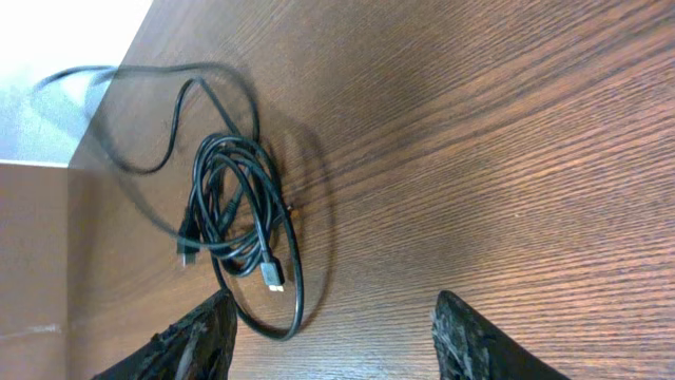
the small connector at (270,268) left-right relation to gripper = left
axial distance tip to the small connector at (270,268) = 5.3 inches
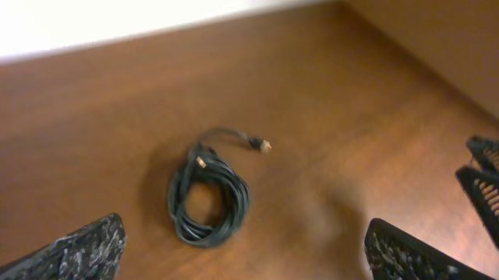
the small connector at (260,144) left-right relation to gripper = right
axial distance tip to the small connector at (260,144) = 12.2 inches
